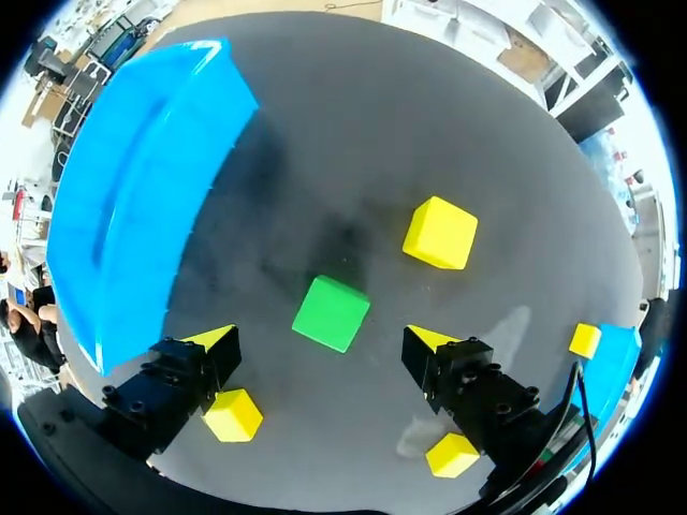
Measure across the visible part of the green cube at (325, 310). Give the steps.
Actual span ≈ 2.9 cm
Edges: (304, 300), (360, 327)
Apparent span = sqrt((360 - 304)^2 + (327 - 300)^2) = 62 px
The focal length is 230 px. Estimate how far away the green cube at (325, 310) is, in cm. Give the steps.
Depth = focal length * actual span / apparent span = 230 * 2.9 / 62 = 10.8 cm
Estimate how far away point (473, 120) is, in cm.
12.7
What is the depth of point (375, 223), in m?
0.13
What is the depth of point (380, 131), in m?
0.13
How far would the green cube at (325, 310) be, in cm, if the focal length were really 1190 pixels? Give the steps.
Depth = focal length * actual span / apparent span = 1190 * 2.9 / 62 = 55.7 cm
